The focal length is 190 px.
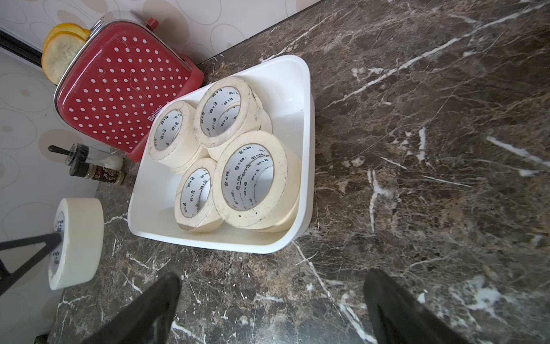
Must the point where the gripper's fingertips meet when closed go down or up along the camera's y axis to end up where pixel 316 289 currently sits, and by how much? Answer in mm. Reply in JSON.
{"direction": "down", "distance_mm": 84}

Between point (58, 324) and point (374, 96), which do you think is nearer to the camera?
point (374, 96)

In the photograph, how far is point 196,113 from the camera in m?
0.324

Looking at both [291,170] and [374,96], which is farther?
[374,96]

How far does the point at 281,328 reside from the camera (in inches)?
9.49

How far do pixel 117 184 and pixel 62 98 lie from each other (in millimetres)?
258

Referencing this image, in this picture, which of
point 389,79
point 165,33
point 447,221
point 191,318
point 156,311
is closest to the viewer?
point 156,311

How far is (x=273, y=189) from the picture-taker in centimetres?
21.3

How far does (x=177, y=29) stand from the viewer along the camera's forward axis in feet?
1.614

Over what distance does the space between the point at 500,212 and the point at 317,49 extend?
31.9 cm

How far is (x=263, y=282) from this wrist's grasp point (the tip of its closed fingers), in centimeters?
19.9

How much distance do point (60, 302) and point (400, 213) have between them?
864 mm

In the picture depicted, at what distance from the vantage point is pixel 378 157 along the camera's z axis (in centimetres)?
24.3

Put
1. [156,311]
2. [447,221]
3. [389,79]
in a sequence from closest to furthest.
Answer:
[156,311] → [447,221] → [389,79]

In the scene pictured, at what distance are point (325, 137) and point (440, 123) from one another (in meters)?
0.131

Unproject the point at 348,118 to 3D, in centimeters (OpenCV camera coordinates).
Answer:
(10.7, -7.0, 27.7)

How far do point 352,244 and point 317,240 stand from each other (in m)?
0.043

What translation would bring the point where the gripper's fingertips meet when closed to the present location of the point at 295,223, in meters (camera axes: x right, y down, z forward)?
(0.021, -0.001, 0.099)

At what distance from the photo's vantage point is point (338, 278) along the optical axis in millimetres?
226

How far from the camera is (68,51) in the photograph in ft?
1.144

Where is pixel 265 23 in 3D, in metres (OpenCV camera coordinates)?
(-0.019, -0.325, 0.457)

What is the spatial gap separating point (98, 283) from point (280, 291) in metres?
0.499

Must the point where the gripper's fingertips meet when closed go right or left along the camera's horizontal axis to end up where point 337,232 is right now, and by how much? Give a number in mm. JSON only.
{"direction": "right", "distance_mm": 78}

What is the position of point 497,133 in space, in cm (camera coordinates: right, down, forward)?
(22.6, -3.5, 19.5)

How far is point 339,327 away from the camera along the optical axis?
0.698 feet

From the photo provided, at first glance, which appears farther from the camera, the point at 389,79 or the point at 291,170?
the point at 389,79

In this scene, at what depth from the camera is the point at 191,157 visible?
359mm
